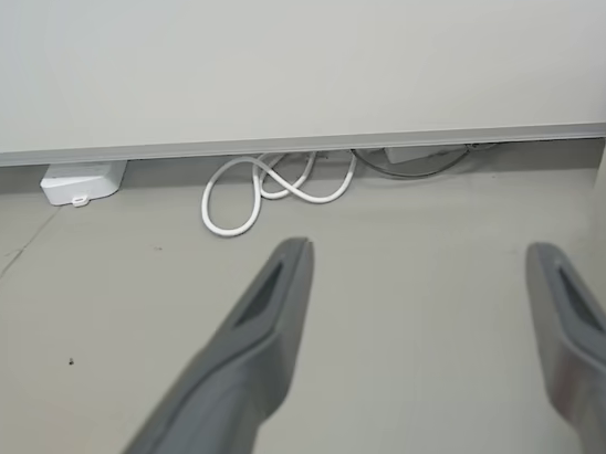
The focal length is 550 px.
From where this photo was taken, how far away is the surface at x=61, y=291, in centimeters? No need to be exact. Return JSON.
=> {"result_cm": 68}
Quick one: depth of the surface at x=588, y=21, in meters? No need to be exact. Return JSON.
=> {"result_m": 0.51}
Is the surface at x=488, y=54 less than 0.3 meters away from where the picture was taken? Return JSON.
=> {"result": false}
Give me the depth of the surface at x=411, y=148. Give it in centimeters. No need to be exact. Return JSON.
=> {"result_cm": 72}
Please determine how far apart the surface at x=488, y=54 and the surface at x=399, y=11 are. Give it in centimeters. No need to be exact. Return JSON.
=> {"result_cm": 10}
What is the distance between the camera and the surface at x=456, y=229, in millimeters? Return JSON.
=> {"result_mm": 615}
